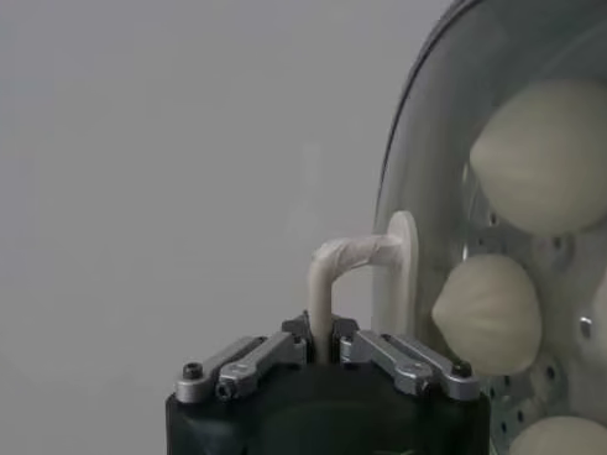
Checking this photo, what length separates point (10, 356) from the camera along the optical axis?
467mm

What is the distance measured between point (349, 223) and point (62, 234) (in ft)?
1.141

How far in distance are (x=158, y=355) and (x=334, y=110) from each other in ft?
1.211

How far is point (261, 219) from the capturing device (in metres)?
0.501

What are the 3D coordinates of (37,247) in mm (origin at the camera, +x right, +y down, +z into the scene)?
(-317, 24, 474)

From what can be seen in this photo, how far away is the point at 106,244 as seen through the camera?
1.579 feet

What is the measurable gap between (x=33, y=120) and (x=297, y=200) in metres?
0.333

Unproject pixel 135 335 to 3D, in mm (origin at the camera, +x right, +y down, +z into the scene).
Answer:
(-201, 130, 481)

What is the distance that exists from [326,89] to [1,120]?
397 mm

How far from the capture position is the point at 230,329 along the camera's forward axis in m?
0.493

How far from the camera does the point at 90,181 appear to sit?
1.582 ft

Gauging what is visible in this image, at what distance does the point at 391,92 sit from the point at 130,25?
33.4cm

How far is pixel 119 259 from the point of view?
0.482 m

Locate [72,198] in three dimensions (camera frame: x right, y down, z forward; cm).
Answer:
(-27.8, -3.5, 48.0)

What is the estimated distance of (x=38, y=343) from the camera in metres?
0.470

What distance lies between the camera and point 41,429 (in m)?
0.466

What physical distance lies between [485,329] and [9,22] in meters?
0.610

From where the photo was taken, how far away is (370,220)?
1.694 feet
